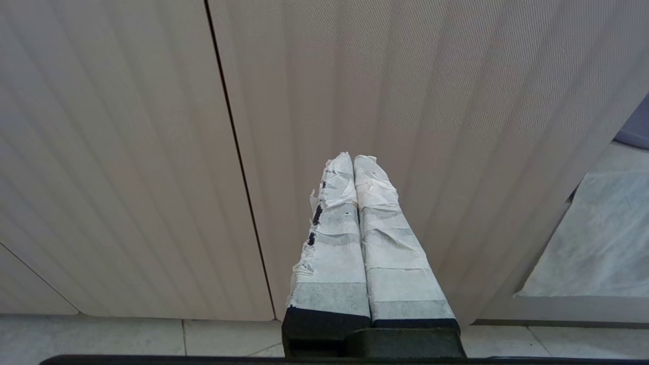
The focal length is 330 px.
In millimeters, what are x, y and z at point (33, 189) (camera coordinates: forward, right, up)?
(436, -389, -3)

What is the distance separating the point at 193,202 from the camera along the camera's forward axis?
43.5 centimetres

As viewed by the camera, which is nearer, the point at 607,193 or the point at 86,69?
the point at 86,69

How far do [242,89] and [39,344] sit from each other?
79.3 cm

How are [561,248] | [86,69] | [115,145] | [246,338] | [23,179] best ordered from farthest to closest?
[246,338] > [561,248] > [23,179] > [115,145] > [86,69]

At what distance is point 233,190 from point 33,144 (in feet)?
0.766

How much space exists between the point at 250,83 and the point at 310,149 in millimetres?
95

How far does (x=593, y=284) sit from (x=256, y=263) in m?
0.581

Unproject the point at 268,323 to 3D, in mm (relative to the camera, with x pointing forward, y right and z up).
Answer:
(741, -129, -305)

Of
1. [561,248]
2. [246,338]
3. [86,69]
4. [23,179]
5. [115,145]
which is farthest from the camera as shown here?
[246,338]

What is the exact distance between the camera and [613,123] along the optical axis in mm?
340

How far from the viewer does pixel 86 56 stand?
0.307 metres

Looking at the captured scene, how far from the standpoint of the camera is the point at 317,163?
38.4 cm

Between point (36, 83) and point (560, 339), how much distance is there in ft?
3.264

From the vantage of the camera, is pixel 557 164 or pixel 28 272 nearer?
pixel 557 164

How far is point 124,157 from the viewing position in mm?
388

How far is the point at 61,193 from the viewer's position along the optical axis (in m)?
0.437

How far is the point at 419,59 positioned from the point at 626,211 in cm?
39.5

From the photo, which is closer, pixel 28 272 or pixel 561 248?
pixel 561 248

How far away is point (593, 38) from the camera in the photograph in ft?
0.933

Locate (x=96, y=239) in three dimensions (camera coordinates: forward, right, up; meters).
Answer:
(0.502, -0.350, -0.079)

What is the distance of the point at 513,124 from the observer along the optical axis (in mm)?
343

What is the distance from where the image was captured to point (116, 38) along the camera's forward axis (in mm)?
294
